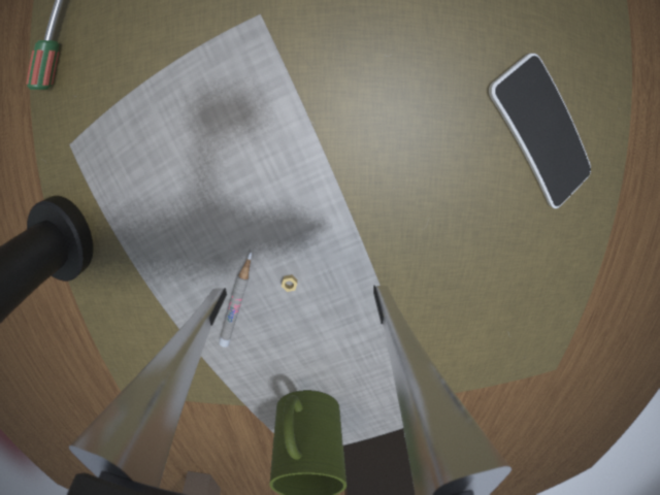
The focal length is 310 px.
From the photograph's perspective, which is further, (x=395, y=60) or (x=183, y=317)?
(x=183, y=317)

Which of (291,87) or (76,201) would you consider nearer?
(291,87)

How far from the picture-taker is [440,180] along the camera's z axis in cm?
24.7

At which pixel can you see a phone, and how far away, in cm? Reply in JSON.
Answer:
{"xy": [541, 128], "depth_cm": 22.0}

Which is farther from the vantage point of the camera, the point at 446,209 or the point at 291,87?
the point at 446,209

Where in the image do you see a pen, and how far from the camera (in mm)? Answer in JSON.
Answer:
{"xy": [235, 303], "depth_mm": 272}

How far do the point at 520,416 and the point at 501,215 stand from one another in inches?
87.53

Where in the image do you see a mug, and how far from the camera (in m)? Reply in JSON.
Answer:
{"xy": [311, 446], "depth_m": 0.268}

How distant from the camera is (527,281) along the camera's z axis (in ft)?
0.967

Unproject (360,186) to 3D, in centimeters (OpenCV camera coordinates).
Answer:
(2.4, -4.9, 24.7)

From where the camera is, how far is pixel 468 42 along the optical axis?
198 millimetres

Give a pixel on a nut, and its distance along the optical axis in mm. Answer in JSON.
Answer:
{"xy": [292, 279], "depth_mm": 269}

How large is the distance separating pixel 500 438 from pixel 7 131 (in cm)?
353.1

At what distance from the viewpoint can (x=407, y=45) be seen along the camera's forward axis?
0.659ft

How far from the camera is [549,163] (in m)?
0.233

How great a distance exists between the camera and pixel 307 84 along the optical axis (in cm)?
21.2

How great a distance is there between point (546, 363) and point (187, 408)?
1735 mm

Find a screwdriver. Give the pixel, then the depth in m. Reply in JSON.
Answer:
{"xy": [45, 55], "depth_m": 0.155}

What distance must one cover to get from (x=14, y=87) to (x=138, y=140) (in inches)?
56.70

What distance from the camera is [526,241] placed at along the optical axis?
0.901 feet

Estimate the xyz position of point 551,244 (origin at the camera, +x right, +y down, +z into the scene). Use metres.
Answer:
(0.238, -0.003, 0.278)

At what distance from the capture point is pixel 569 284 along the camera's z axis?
302 mm
